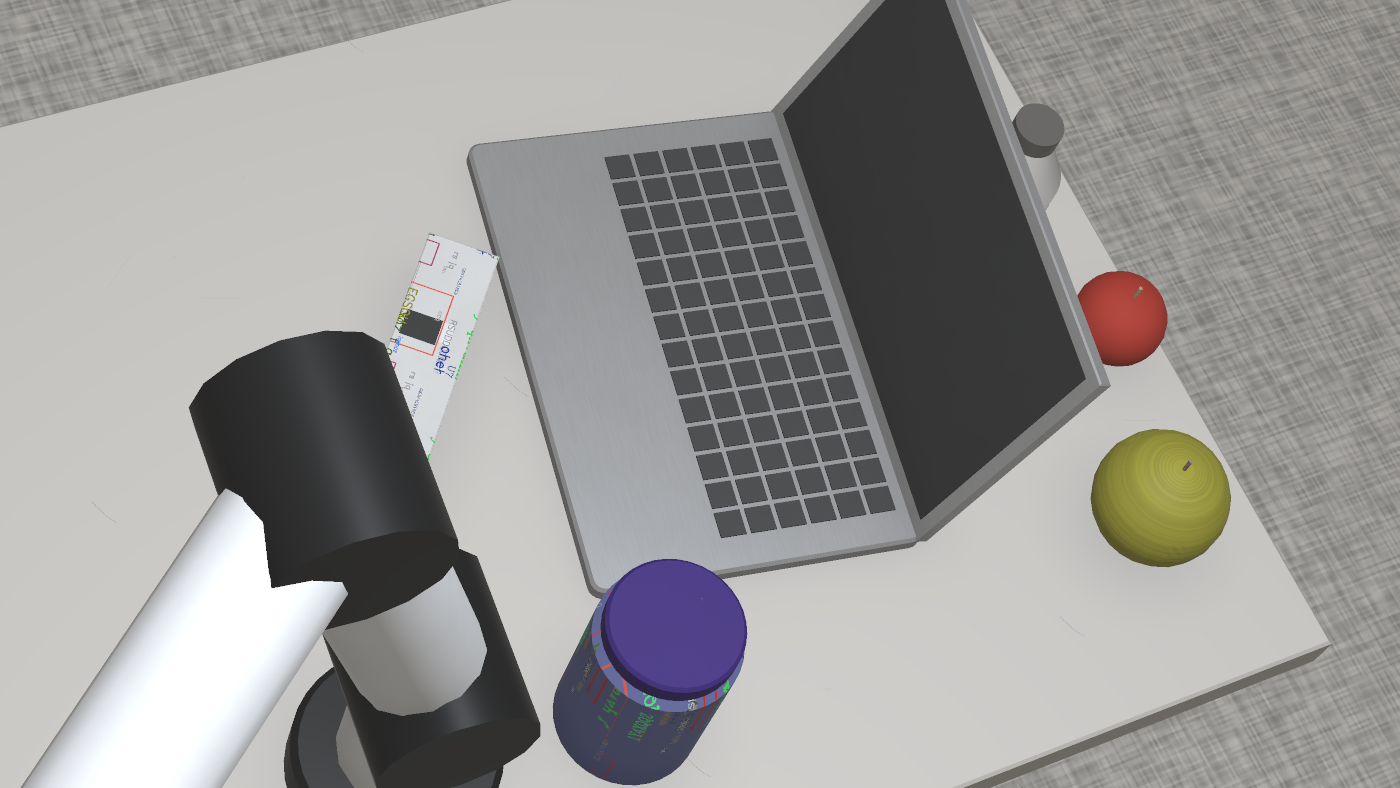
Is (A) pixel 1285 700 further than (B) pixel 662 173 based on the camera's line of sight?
Yes

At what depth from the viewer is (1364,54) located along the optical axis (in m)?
3.276

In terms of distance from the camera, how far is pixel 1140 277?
6.031 feet

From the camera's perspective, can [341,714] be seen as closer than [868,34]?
Yes

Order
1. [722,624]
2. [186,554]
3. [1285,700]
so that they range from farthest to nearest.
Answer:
[1285,700] → [722,624] → [186,554]

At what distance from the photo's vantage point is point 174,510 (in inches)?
65.54

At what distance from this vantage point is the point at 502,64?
1.862 metres

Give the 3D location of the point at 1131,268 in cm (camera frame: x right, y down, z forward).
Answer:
(44.4, -12.9, 306.1)

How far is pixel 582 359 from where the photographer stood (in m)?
1.760

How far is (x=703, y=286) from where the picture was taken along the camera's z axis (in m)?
1.804

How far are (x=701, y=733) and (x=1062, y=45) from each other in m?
1.700

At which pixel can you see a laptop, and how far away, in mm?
(791, 309), 1810 mm

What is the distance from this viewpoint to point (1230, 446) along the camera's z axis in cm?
298.4

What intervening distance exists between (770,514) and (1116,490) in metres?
0.205

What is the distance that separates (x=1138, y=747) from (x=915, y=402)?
112.7 cm

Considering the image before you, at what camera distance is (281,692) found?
1.220 metres

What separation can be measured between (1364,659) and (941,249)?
131.8cm

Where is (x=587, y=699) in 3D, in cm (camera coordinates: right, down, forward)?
(-6.0, 16.3, 158.9)
